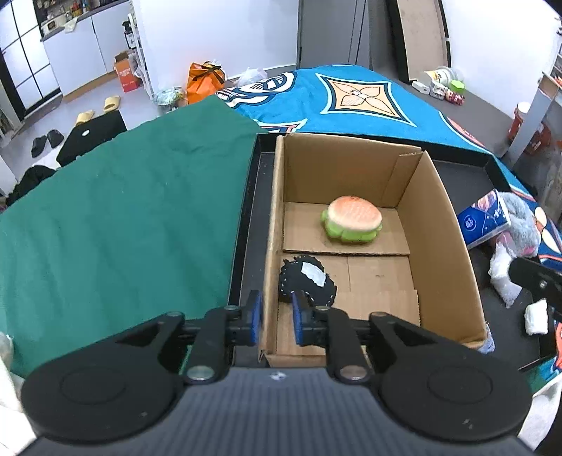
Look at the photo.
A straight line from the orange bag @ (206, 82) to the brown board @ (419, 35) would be 97.6 centimeters long.
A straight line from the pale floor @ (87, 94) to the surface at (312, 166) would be 247.4 centimeters long.
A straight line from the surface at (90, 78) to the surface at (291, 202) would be 254.2 centimeters long.
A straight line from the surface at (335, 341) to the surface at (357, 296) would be 17.8 centimeters long.
